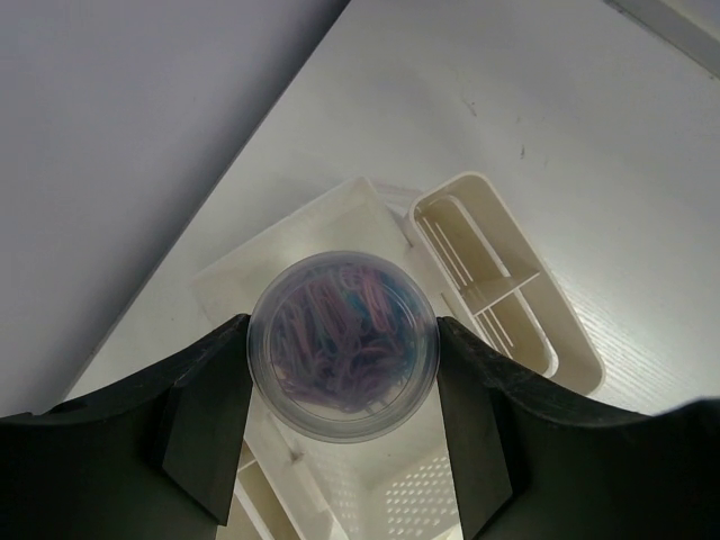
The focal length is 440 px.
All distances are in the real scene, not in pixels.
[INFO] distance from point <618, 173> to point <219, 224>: 0.32 m
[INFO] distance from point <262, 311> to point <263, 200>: 0.23 m
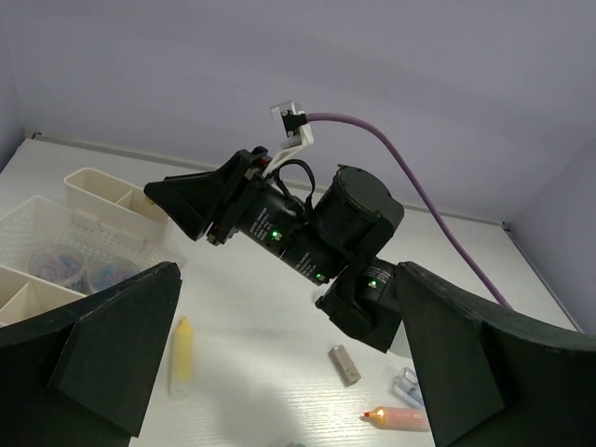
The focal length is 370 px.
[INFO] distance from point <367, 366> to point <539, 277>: 0.59 m
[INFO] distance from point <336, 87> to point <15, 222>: 0.55 m
